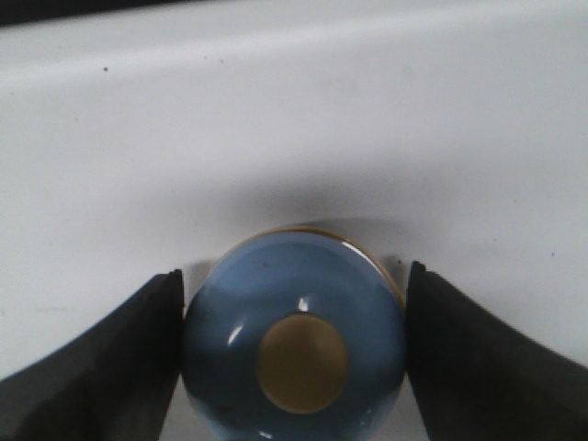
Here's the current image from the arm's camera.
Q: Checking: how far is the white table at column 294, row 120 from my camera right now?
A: Approximately 0.139 m.
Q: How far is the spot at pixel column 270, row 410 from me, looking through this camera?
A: The spot at pixel column 270, row 410 sits about 0.095 m away.
